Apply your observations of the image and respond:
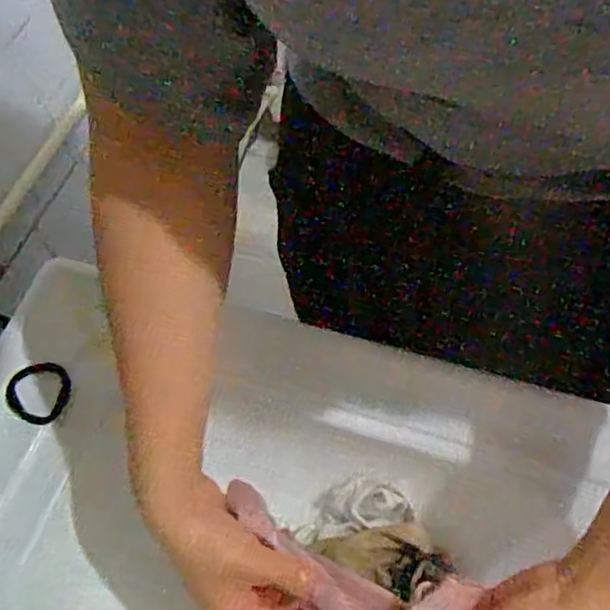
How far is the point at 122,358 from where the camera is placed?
0.381 meters

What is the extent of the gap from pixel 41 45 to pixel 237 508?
0.744 meters

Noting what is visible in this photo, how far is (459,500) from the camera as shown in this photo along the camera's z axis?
0.499m

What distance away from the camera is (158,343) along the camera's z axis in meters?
0.383

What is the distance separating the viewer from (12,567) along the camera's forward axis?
0.469 m

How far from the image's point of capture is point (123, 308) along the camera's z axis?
1.230 ft

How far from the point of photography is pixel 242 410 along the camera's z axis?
524mm

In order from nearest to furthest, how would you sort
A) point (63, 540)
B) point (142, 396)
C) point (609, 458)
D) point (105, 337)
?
point (142, 396), point (609, 458), point (63, 540), point (105, 337)

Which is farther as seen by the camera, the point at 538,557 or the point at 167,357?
the point at 538,557

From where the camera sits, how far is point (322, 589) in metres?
0.394

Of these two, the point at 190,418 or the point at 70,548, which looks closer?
the point at 190,418

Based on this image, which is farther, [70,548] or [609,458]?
[70,548]

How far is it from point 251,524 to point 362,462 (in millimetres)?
145

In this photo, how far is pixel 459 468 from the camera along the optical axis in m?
0.505

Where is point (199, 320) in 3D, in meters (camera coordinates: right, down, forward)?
(-0.064, 0.010, 0.386)

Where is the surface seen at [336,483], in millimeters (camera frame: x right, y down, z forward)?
(26, 150, 523)

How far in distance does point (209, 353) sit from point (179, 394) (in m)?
0.031

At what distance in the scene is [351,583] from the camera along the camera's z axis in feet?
1.281

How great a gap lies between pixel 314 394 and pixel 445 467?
12.3 centimetres

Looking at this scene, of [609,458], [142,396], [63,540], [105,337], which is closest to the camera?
[142,396]

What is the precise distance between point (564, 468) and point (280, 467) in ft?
0.732

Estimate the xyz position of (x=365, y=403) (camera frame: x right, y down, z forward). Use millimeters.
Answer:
(51, 85, 533)

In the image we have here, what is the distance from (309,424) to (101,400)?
0.585 ft
